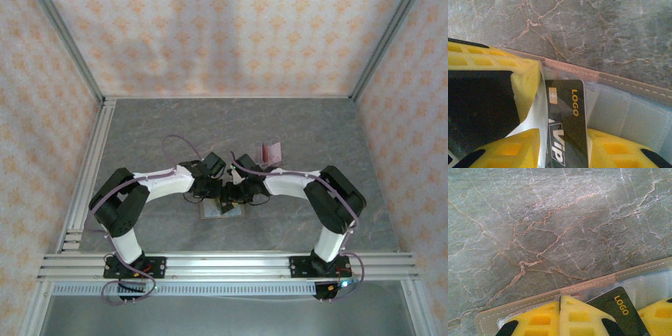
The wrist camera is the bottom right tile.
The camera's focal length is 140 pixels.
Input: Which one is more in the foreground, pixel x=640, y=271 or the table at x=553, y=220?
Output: table at x=553, y=220
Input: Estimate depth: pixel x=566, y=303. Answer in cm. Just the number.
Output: 8.0
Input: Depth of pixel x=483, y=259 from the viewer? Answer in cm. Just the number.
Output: 8.4
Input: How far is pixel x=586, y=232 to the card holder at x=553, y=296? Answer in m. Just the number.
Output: 0.049
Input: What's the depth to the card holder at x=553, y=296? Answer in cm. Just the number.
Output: 9.6
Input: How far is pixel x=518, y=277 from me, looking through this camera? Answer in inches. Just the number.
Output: 3.6
